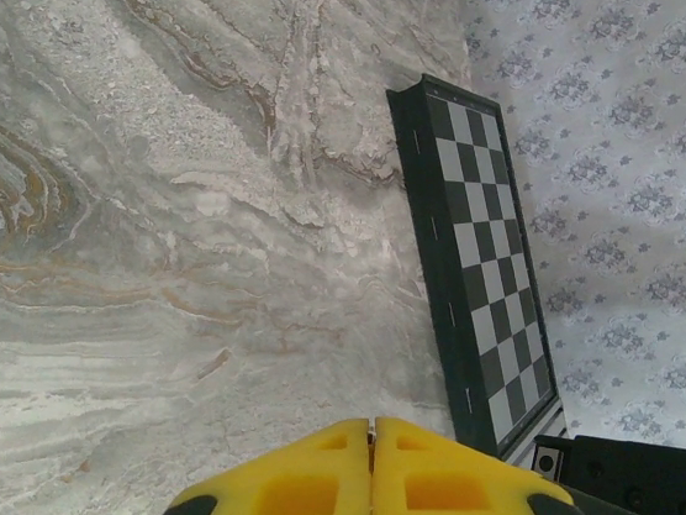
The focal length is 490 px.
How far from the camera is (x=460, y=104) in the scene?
0.487 metres

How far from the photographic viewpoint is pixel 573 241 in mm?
624

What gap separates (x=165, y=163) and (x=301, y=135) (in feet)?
0.398

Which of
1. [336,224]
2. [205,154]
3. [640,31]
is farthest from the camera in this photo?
[640,31]

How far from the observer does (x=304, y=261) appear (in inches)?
13.48

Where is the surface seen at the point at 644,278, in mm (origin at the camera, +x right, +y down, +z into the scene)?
(368, 26, 576)

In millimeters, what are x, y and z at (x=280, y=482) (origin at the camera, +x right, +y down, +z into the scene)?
(-9, 34, 72)

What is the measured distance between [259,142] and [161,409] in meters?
0.178

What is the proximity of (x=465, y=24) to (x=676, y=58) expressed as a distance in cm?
27.9

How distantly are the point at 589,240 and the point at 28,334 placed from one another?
1.996 feet

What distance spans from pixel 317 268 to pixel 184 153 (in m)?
0.123

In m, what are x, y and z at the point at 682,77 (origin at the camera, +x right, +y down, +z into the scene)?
(0.391, -0.207, 0.543)

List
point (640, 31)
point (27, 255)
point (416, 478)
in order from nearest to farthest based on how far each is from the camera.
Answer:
point (416, 478) < point (27, 255) < point (640, 31)

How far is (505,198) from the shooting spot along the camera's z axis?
1.767 feet

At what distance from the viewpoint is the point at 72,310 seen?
21.8cm

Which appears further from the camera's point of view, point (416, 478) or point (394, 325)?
point (394, 325)

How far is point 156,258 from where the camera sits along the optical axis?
0.834 feet

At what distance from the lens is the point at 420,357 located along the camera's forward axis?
1.414 feet

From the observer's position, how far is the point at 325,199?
370 millimetres

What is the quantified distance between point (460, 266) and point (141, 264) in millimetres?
277

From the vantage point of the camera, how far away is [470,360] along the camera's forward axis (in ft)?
1.424

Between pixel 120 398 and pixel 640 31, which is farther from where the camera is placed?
pixel 640 31
